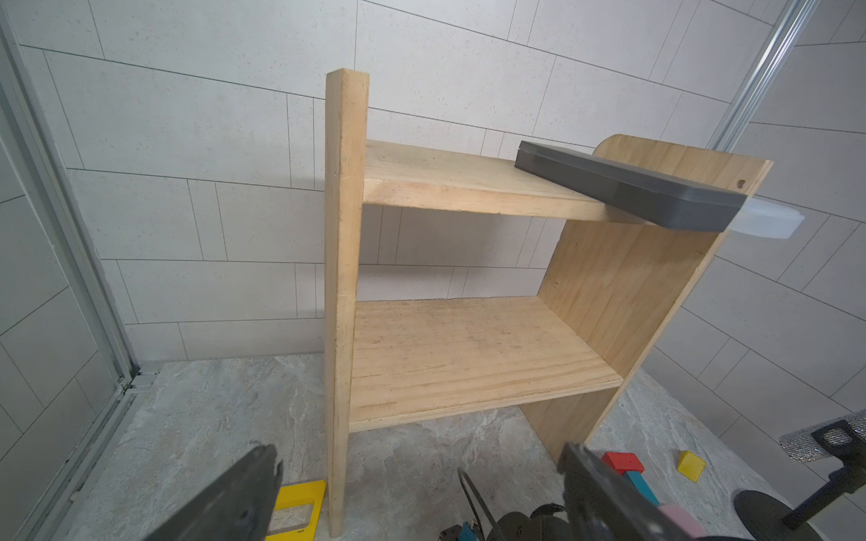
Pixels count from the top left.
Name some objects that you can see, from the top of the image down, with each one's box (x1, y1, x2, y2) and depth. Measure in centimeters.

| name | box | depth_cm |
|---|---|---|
| wooden shelf | [363, 140, 645, 223] | 20.5 |
| white plastic object | [729, 197, 805, 239] | 23.1 |
| wooden shelf | [349, 297, 623, 431] | 37.1 |
| yellow block | [677, 451, 706, 482] | 55.5 |
| red block | [602, 452, 645, 475] | 53.0 |
| yellow block | [266, 480, 326, 541] | 41.7 |

